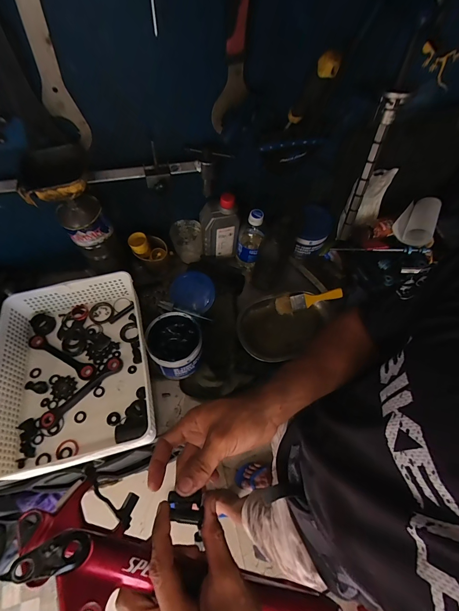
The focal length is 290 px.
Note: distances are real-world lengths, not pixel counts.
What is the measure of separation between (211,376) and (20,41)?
1.796 ft

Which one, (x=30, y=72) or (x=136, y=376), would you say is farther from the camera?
(x=136, y=376)

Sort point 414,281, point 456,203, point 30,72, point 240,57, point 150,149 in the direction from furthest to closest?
point 456,203, point 150,149, point 240,57, point 30,72, point 414,281

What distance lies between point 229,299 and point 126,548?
1.550 feet

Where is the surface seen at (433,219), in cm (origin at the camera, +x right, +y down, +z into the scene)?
(45.2, -19.2, 64.7)

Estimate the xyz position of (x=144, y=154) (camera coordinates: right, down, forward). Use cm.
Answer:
(-14.4, -25.6, 49.2)

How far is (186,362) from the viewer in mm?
522

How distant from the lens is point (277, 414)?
334mm

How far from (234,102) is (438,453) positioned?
1.693 ft

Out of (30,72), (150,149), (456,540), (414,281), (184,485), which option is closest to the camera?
(456,540)

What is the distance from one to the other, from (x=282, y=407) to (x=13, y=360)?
50.2 cm

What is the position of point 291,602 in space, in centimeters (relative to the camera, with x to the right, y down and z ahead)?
(8.9, 43.0, 42.0)

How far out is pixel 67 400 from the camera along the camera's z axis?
1.730ft

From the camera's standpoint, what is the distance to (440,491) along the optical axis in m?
0.208

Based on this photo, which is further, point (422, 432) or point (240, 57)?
point (240, 57)

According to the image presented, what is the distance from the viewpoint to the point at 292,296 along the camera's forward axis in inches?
26.20

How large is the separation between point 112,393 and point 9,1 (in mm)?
545

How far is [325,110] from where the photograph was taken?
18.93 inches

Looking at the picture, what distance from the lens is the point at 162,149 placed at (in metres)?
0.492

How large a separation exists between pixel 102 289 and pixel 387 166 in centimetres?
65.6

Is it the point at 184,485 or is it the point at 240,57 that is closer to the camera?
the point at 184,485

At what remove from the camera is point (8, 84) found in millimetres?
371

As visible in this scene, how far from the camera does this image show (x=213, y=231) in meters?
0.622
